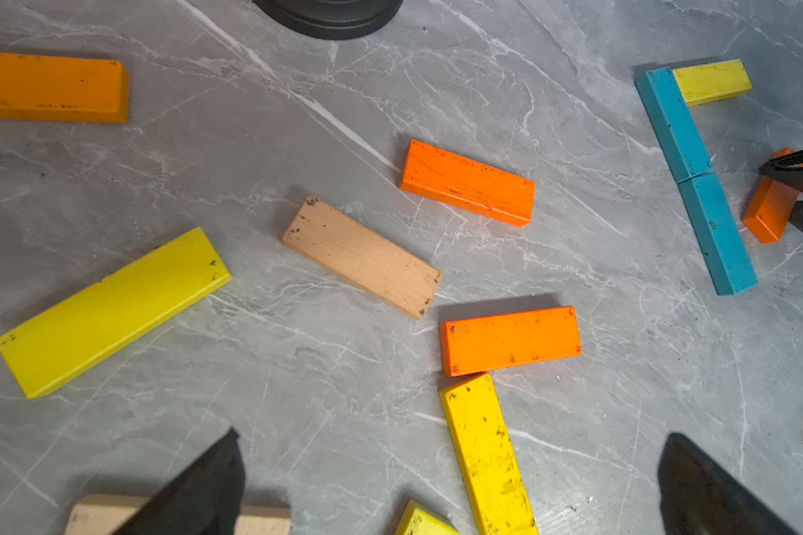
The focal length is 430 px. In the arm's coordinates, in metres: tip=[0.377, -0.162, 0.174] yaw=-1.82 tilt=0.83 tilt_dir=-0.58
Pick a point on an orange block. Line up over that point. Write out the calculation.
Orange block: pixel (445, 177)
Spot straight below the gripper: (362, 398)
Offset right in the picture ≈ 0.042 m
Offset up in the picture ≈ 0.122 m
Picture right, in the arm's axes = (cos(yaw), sin(yaw)) = (cos(-1.82), sin(-1.82)) = (-0.247, -0.969)
Picture up, in the arm's axes = (-sin(yaw), cos(yaw)) = (0.969, -0.247)
Move = offset right × picture right + offset up × picture up = 0.042 × (-0.247, -0.969) + 0.122 × (0.969, -0.247) = (0.108, -0.071) m
Target = tip + move = (0.377, -0.162) + (0.108, -0.071) = (0.485, -0.233) m
Distance to move = √(0.108² + (-0.071)²) = 0.129 m
Already lined up (within 0.02 m)? 0.129 ≥ 0.02, so no
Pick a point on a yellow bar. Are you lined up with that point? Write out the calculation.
Yellow bar: pixel (68, 338)
Spot straight below the gripper: (362, 398)
Offset right in the picture ≈ -0.133 m
Offset up in the picture ≈ 0.029 m
Picture right, in the arm's axes = (cos(yaw), sin(yaw)) = (cos(-1.82), sin(-1.82)) = (-0.247, -0.969)
Picture up, in the arm's axes = (-sin(yaw), cos(yaw)) = (0.969, -0.247)
Move = offset right × picture right + offset up × picture up = -0.133 × (-0.247, -0.969) + 0.029 × (0.969, -0.247) = (0.061, 0.122) m
Target = tip + move = (0.377, -0.162) + (0.061, 0.122) = (0.438, -0.040) m
Distance to move = √(0.061² + 0.122²) = 0.136 m
Lined up (within 0.02 m)? 0.136 ≥ 0.02, so no
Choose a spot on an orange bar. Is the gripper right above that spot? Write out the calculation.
Orange bar: pixel (767, 214)
Spot straight below the gripper: (362, 398)
Offset right in the picture ≈ 0.332 m
Offset up in the picture ≈ 0.128 m
Picture right, in the arm's axes = (cos(yaw), sin(yaw)) = (cos(-1.82), sin(-1.82)) = (-0.247, -0.969)
Picture up, in the arm's axes = (-sin(yaw), cos(yaw)) = (0.969, -0.247)
Move = offset right × picture right + offset up × picture up = 0.332 × (-0.247, -0.969) + 0.128 × (0.969, -0.247) = (0.042, -0.353) m
Target = tip + move = (0.377, -0.162) + (0.042, -0.353) = (0.419, -0.515) m
Distance to move = √(0.042² + (-0.353)²) = 0.355 m
Lined up (within 0.02 m)? 0.355 ≥ 0.02, so no
